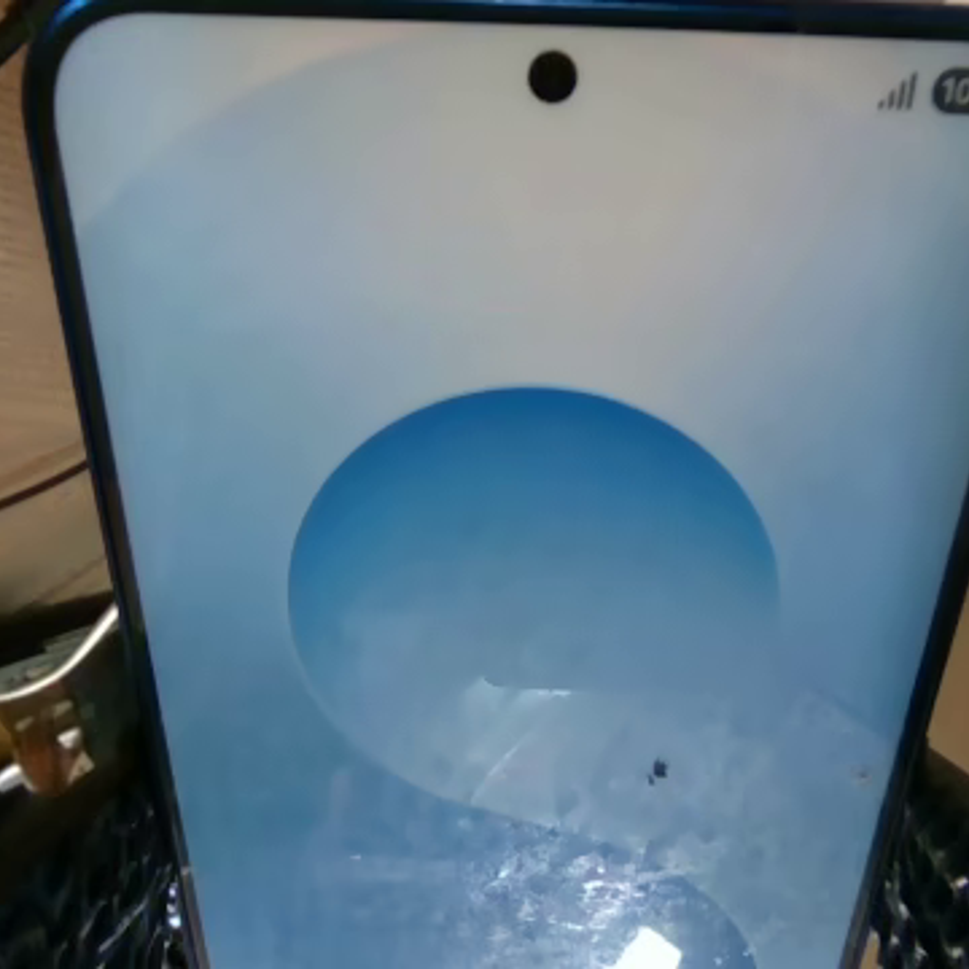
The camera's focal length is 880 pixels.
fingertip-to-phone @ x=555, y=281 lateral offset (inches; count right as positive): 0.1
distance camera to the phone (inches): 2.7
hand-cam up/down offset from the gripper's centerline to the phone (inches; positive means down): -2.2
